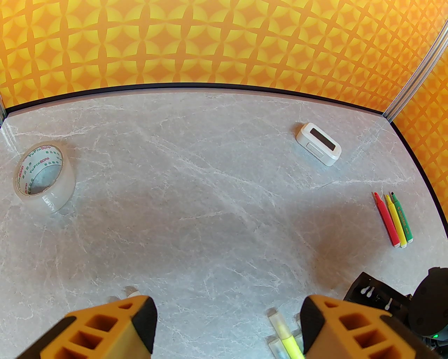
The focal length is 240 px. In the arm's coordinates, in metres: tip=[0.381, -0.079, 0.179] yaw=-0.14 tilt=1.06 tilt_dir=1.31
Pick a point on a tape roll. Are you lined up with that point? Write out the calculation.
Tape roll: pixel (43, 177)
Going straight down, the gripper lands at: (180, 313)
Offset right in the image ≈ -0.221 m
Offset up in the image ≈ 0.154 m
Image right, in the arm's axes = (cos(yaw), sin(yaw)) = (cos(-0.14), sin(-0.14)) = (0.990, -0.140)
Image up, in the arm's axes = (-sin(yaw), cos(yaw)) = (0.140, 0.990)
Move = offset right × image right + offset up × image up = -0.221 × (0.990, -0.140) + 0.154 × (0.140, 0.990) = (-0.197, 0.183) m
New position = tip + move = (0.381, -0.079) + (-0.197, 0.183) = (0.184, 0.104) m
Distance to move = √((-0.197)² + 0.183²) = 0.269 m
Lined up (within 0.02 m)? 0.269 ≥ 0.02, so no
